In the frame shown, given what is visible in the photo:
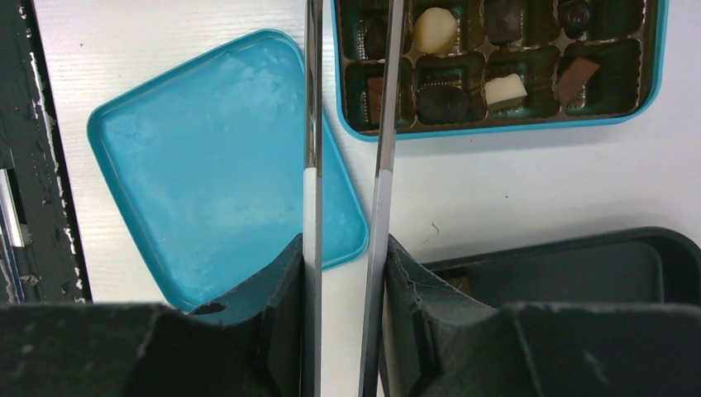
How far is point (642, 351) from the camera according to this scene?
1.25 inches

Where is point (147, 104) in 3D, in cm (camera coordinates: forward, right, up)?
(28.2, -16.0, 7.6)

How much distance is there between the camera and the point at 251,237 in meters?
0.295

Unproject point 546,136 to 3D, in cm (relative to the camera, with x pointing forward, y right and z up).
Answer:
(26.0, 14.4, 4.6)

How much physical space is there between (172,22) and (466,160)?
24.6cm

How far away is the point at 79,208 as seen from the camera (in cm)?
30.6

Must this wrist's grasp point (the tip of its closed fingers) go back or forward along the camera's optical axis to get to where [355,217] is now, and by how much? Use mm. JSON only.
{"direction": "forward", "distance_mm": 133}

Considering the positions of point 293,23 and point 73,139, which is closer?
point 293,23

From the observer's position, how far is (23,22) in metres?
0.279

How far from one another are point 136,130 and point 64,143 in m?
0.067

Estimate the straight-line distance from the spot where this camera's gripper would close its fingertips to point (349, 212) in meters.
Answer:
0.133

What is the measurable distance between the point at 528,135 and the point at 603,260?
114 millimetres

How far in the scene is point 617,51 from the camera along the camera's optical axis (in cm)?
20.7

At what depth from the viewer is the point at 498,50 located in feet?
0.747

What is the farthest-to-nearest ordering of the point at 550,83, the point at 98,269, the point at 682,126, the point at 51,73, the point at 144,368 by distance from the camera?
the point at 98,269
the point at 51,73
the point at 682,126
the point at 550,83
the point at 144,368

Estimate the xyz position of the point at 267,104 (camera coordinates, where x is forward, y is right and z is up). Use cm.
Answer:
(27.3, -6.2, 7.3)

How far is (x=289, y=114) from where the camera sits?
27.3cm

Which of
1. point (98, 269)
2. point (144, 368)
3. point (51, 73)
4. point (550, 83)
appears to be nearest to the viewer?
point (144, 368)

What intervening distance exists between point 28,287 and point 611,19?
19.57 inches

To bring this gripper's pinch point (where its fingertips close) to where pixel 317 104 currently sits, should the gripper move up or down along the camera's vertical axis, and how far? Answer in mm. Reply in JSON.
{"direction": "up", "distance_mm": 48}

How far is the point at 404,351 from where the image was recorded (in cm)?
9.1

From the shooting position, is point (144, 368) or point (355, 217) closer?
point (144, 368)

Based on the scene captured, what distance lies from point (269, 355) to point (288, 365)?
0.028 meters

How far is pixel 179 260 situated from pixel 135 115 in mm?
125

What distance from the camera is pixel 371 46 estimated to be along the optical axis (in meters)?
0.244

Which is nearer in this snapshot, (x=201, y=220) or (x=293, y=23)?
(x=293, y=23)

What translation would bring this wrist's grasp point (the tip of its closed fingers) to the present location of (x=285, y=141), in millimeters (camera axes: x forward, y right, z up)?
(127, -47, 62)
